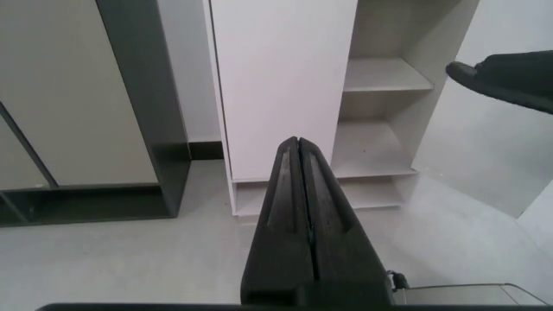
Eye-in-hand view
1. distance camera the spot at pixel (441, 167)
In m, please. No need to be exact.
approx. 0.69 m
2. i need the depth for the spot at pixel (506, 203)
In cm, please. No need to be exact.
approx. 64 cm
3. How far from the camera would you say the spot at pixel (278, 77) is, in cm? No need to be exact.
approx. 55 cm
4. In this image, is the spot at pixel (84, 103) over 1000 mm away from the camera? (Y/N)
N
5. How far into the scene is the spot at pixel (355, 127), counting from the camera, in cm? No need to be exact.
approx. 89 cm
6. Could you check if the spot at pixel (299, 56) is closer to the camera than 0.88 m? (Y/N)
Y
